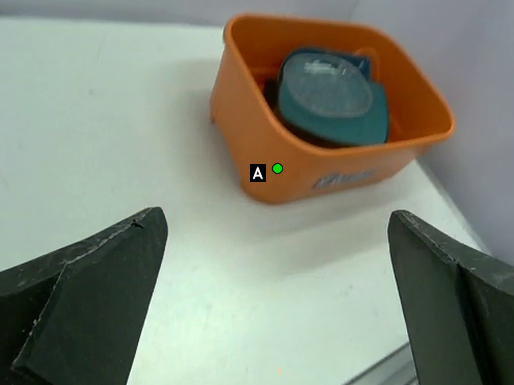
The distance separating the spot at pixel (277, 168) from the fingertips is 400 mm.
